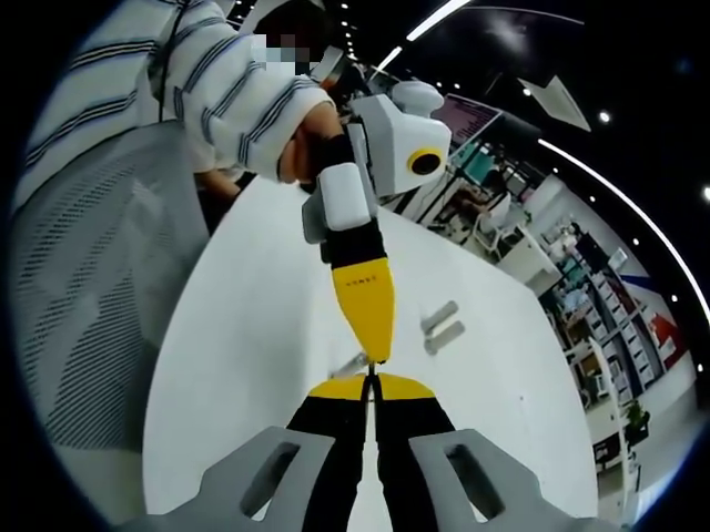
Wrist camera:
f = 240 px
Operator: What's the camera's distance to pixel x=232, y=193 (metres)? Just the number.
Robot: 0.511
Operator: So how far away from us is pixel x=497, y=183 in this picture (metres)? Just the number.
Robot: 1.802
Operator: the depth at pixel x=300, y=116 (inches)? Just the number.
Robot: 5.1
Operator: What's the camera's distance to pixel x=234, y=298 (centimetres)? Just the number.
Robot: 22.8
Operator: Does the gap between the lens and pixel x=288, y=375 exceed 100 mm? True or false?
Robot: True
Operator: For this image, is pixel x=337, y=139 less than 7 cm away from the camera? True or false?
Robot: False
